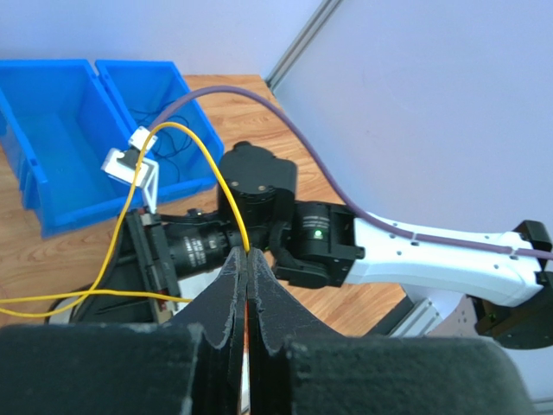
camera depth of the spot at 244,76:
1.01 meters
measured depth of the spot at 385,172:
0.94 meters
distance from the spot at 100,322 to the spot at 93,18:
0.54 meters
